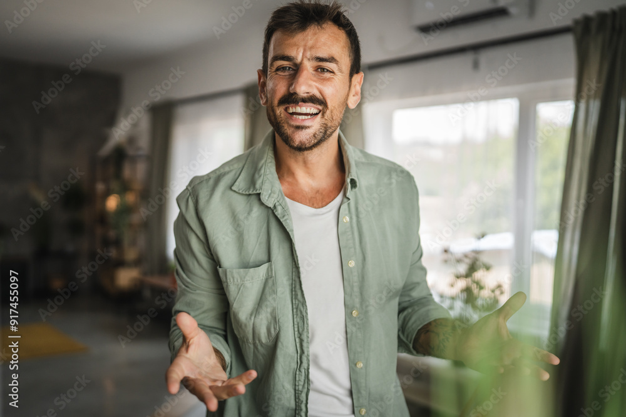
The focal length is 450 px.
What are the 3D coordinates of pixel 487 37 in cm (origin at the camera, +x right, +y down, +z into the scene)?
(106, -104, 273)

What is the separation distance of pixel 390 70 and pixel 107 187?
4.20 m

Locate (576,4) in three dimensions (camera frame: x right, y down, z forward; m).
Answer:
(1.40, -1.09, 2.41)

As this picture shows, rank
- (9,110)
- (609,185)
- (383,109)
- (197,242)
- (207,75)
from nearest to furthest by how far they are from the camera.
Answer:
(197,242)
(609,185)
(383,109)
(207,75)
(9,110)

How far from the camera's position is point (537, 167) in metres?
2.63

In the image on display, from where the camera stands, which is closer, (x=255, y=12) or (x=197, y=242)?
(x=197, y=242)

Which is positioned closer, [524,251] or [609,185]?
[609,185]

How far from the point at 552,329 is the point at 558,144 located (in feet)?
3.35

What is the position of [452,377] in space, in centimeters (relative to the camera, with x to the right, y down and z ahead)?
(80, 97, 260)

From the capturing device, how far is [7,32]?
4379 mm

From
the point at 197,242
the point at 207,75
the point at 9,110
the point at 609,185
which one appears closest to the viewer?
the point at 197,242

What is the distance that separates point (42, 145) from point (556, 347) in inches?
235

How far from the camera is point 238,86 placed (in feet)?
14.0

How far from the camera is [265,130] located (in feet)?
12.9

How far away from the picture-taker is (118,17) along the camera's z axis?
13.0ft

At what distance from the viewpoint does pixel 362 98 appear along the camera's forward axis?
3246 millimetres

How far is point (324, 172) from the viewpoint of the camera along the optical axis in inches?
46.6

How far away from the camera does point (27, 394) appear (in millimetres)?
3148

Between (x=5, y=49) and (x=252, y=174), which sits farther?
(x=5, y=49)

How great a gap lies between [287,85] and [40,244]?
5886 millimetres

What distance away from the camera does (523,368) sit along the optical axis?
837 millimetres

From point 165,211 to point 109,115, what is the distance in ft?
6.36

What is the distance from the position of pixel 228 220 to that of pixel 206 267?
13 cm
